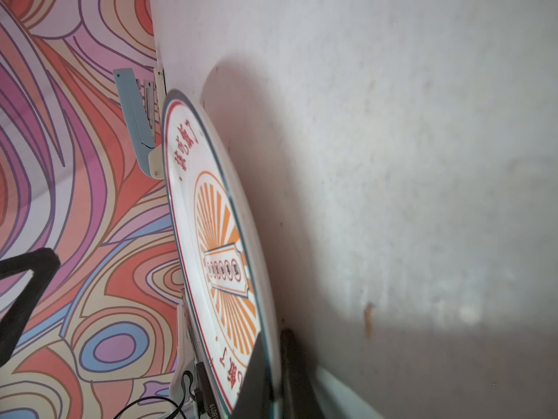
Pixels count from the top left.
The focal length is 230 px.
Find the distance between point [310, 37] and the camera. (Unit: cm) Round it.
6cm
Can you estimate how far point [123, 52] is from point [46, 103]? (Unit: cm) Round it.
15cm
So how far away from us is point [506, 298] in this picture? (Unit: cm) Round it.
3cm
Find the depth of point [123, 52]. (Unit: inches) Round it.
17in
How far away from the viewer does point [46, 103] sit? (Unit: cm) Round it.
39cm
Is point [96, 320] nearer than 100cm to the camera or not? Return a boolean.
True
